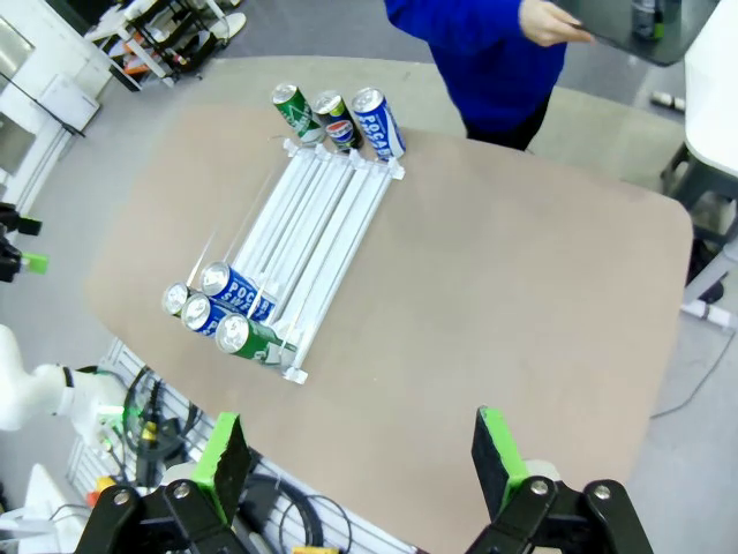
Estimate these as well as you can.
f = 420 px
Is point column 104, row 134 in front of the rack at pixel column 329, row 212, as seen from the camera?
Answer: no
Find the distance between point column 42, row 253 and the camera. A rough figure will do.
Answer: The depth is 266 centimetres.
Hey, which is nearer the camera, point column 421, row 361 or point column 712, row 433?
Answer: It's point column 421, row 361.
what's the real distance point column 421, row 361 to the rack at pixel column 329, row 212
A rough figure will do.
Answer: Roughly 29 centimetres.
